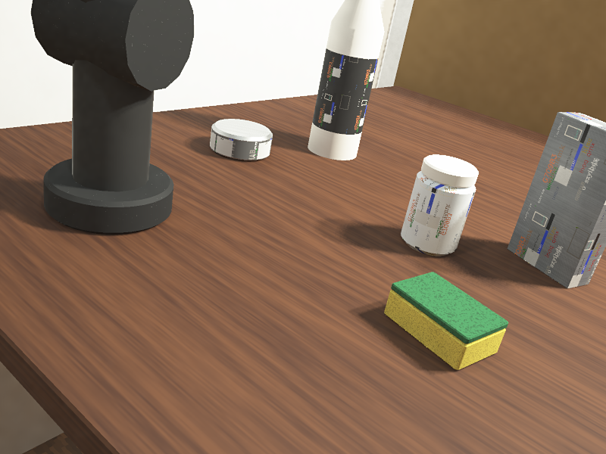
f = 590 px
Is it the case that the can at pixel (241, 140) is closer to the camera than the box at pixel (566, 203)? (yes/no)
no
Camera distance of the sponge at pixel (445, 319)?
47.3 cm
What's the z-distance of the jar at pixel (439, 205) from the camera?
61.5 cm
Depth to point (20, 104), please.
83.6 cm
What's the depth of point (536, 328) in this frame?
54.9 cm
